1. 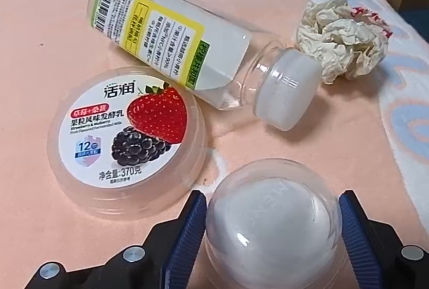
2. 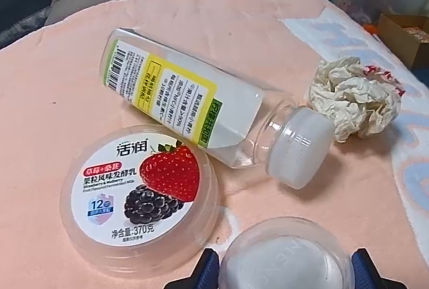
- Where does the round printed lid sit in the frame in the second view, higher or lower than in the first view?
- Lower.
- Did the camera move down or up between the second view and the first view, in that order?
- Down.
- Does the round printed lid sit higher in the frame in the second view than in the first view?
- No.
